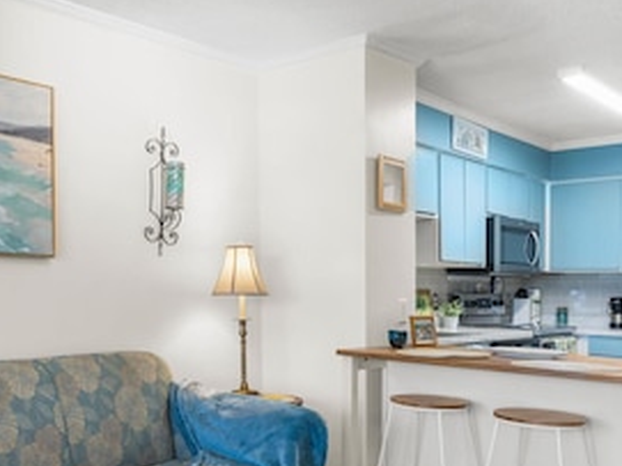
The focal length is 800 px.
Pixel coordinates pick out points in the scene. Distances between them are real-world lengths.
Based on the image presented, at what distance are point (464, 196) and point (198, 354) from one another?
8.49 feet

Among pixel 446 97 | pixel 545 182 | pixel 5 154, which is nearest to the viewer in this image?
pixel 5 154

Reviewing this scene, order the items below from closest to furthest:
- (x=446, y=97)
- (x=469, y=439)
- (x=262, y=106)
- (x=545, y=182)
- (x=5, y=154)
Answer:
(x=5, y=154), (x=469, y=439), (x=262, y=106), (x=446, y=97), (x=545, y=182)

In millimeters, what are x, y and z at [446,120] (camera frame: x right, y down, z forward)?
(868, -744, 5684)

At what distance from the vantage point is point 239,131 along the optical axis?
4.44 m

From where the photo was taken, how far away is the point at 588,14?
4.05 metres

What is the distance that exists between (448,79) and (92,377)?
296 cm

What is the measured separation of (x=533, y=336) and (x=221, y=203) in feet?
9.45

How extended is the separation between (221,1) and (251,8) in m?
0.16

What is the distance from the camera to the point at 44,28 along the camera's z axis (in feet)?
11.3

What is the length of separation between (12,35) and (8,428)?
5.40 feet

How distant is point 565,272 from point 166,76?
14.6 ft

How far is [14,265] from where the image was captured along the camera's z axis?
10.6 feet

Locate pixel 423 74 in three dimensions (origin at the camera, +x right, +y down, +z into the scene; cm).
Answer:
(63, -93, 500)

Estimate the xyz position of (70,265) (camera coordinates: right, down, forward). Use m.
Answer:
(-1.08, 0.14, 3.47)

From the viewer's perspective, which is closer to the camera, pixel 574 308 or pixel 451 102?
pixel 451 102

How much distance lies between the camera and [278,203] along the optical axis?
4444mm

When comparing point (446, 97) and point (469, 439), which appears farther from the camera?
point (446, 97)

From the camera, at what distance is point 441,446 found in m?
3.62

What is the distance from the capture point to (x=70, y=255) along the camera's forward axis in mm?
3473

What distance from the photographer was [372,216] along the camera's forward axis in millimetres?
4240

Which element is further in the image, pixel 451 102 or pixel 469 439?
pixel 451 102

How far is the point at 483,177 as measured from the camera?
616 centimetres
